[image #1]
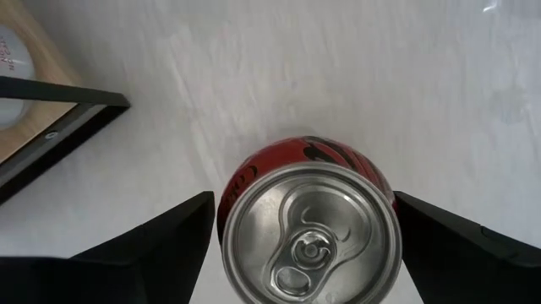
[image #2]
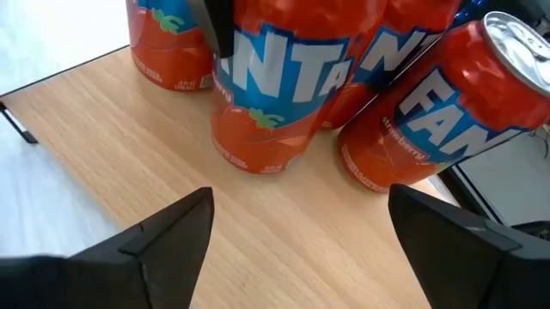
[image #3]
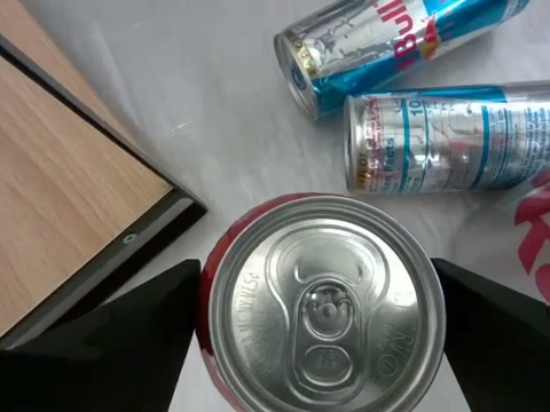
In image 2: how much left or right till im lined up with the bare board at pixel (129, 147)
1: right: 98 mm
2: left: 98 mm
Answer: 2
